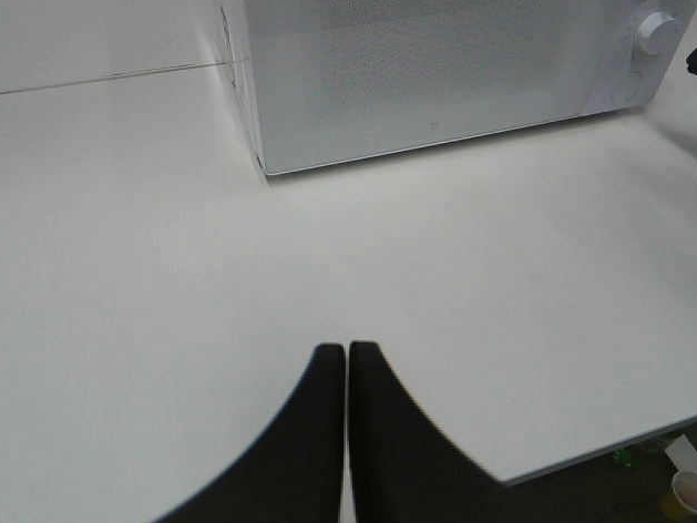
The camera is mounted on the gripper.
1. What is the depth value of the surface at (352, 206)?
51.1 cm
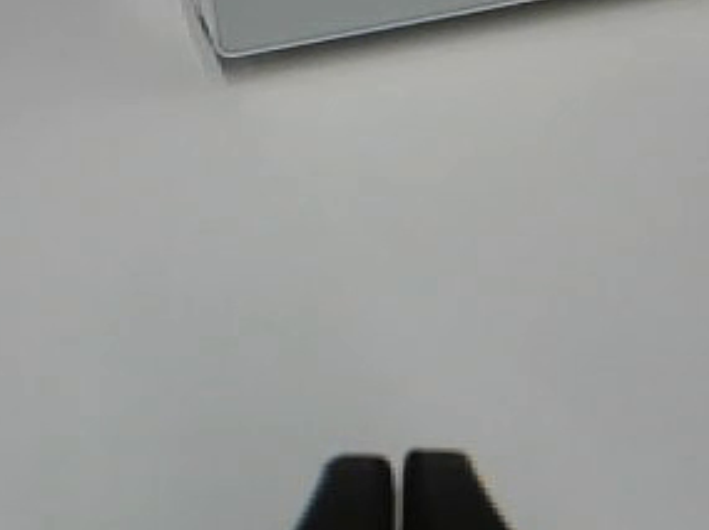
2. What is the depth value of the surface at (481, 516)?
10.0 cm
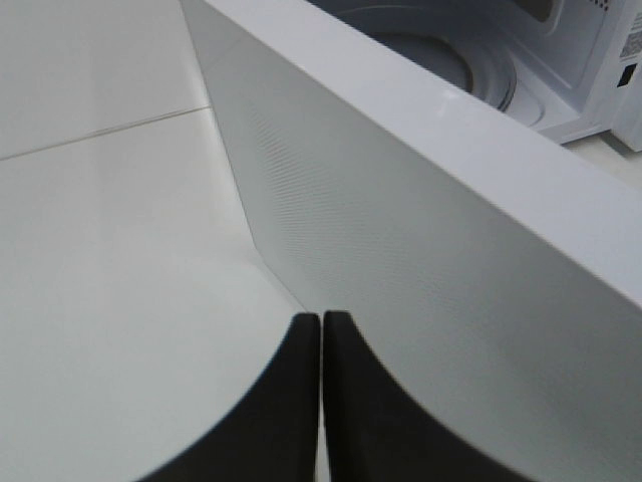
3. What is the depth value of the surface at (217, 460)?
6.2 cm
